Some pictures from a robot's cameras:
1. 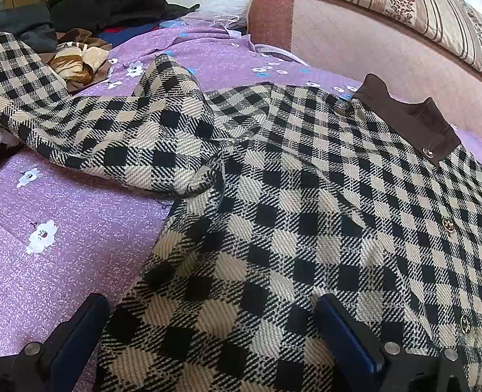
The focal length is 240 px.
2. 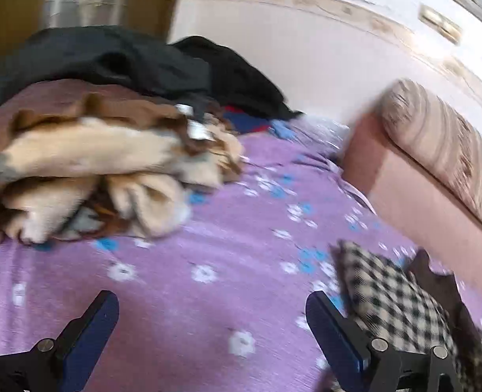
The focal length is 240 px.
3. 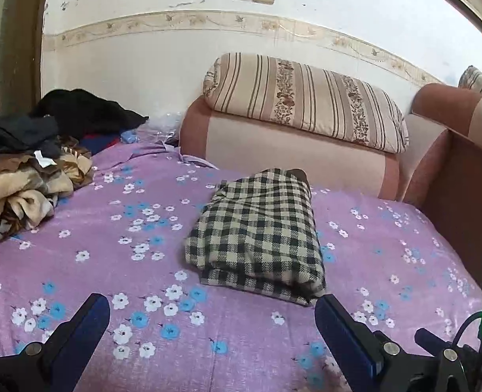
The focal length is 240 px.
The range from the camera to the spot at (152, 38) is 86 cm.
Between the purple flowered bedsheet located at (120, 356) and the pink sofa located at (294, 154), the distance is 71 cm.
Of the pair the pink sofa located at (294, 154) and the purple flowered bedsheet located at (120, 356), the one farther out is the pink sofa.
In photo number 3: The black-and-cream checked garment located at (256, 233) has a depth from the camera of 36 cm.
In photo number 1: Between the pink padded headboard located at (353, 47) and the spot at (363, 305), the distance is 51 cm.
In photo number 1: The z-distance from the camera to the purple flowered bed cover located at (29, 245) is 11 cm.
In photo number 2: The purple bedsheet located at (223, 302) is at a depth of 21 cm.
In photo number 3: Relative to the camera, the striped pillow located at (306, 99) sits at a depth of 74 cm.
